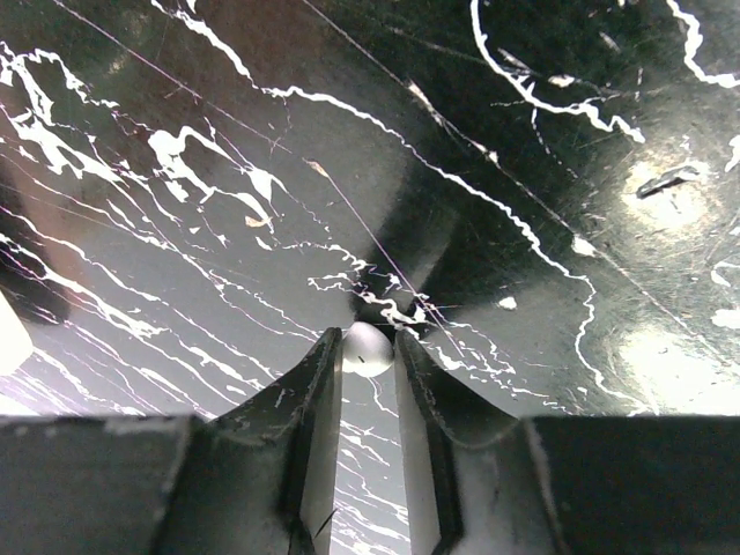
(1) what depth is the spot at pixel (586, 147) at
Solution: Approx. 8.5 cm.
(2) Please determine how far apart the spot at pixel (607, 134) and the spot at pixel (405, 352) are.
Solution: Approx. 7.1 cm.
(3) Guess how far the spot at pixel (607, 134) is from the lens.
Solution: Approx. 8.2 cm.
